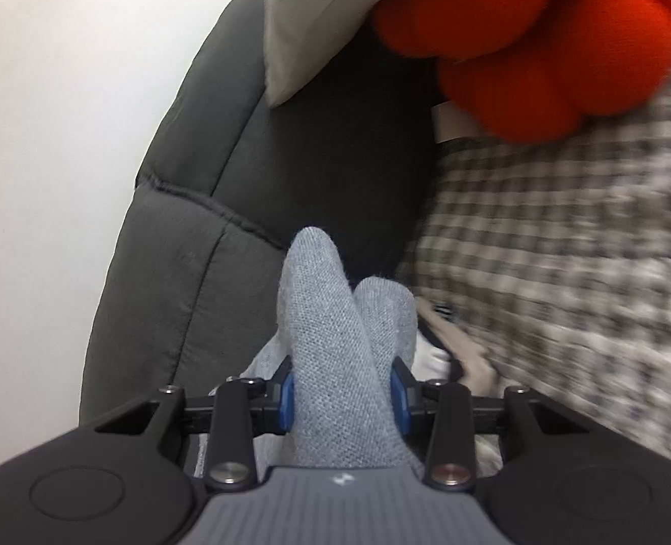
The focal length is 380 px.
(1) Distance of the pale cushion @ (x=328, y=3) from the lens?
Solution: 24.5 centimeters.
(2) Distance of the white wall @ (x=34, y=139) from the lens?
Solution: 55.7 centimeters.
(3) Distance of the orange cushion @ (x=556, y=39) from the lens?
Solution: 22.3 centimeters.
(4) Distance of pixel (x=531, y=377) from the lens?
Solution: 28.0 centimeters.
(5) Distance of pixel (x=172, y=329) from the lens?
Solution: 48.2 centimeters.
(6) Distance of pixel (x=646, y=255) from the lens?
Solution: 20.4 centimeters.
